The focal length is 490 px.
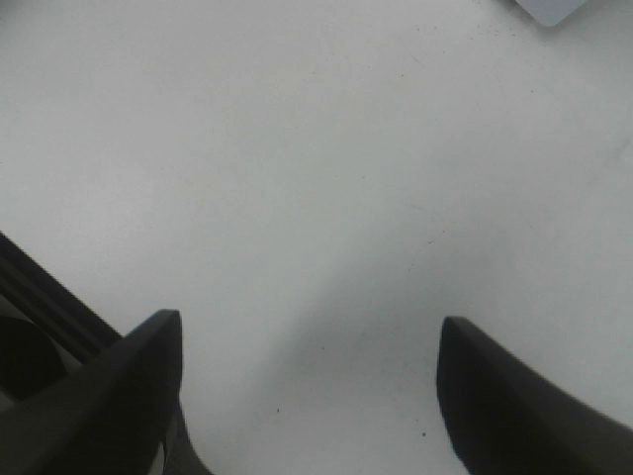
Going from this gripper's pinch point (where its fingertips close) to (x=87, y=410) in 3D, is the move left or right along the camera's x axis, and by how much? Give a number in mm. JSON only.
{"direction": "left", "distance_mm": 32}

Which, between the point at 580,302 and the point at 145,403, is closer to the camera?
the point at 145,403

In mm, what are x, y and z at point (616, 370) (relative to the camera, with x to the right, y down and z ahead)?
(192, 97, 321)

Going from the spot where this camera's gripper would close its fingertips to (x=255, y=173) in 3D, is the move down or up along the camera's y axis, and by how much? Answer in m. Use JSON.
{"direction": "up", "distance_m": 0.060}

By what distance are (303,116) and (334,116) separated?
2.0 cm

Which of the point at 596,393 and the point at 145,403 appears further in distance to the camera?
the point at 596,393

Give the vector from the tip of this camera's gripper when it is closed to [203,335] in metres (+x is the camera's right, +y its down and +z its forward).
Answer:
(-0.067, 0.037, 0.170)

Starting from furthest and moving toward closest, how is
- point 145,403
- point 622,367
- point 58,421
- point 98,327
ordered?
point 622,367, point 98,327, point 145,403, point 58,421

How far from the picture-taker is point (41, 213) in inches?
11.26

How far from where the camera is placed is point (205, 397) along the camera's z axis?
0.287 meters

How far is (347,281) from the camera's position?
0.996 feet

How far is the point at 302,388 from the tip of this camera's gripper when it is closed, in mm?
187

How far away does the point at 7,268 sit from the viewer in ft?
0.929

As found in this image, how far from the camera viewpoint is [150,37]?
0.302 metres

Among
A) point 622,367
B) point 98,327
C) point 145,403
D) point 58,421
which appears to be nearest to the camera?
point 58,421

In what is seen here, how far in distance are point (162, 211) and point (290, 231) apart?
3.01 inches

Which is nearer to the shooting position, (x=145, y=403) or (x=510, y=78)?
(x=145, y=403)

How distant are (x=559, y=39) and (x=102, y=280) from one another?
1.084 ft

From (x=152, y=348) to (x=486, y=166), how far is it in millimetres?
276

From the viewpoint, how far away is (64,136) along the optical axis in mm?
291

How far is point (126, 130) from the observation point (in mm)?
296

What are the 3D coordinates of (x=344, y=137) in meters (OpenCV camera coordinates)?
(0.018, -0.052, 0.311)

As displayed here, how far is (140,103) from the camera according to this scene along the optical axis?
29.8 cm

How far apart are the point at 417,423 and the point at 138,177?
8.77 inches

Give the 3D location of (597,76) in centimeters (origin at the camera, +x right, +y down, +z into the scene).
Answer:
(19.0, -9.7, 33.8)

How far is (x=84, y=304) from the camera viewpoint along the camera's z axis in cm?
28.6

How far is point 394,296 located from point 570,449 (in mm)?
234
